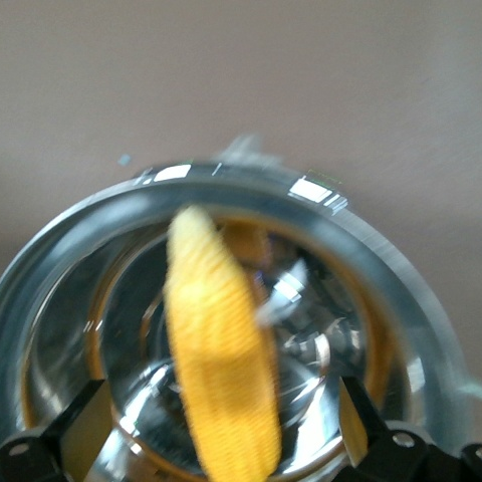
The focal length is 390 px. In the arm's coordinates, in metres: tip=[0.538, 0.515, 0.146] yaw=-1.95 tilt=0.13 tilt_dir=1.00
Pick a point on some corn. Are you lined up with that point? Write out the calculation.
Corn: pixel (222, 355)
Going straight down, the gripper lands at: (240, 351)
Offset right in the picture ~ -0.009 m
Offset up in the picture ~ -0.001 m
Picture right, in the arm's axes = (cos(yaw), sin(yaw)) = (cos(-1.95), sin(-1.95)) = (-0.370, -0.929)
Picture up, in the arm's axes = (-sin(yaw), cos(yaw)) = (0.929, -0.370)
Move = offset right * picture right + offset up * picture up = -0.009 * (-0.370, -0.929) + (-0.001) * (0.929, -0.370) = (0.002, 0.009) m
New position = tip + move = (0.538, 0.515) + (0.002, 0.009) = (0.540, 0.524) m
Distance to move = sqrt(0.002**2 + 0.009**2) = 0.009 m
Lined up (within 0.02 m)? 0.009 < 0.02, so yes
